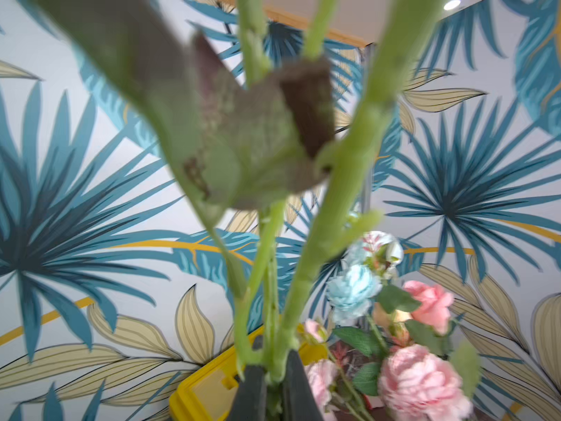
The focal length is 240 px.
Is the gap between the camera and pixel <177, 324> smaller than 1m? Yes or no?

yes

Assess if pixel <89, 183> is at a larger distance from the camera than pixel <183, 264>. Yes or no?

no

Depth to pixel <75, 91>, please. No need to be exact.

Approximately 0.39m.

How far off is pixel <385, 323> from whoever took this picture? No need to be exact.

Estimated at 0.28m.

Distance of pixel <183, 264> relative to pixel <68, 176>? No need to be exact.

0.27m

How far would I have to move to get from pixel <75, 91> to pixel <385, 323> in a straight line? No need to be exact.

Straight line: 0.58m.

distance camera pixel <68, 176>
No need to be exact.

Maybe 0.40m.

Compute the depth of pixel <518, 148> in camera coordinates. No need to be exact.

The camera is 0.55m from pixel <518, 148>.

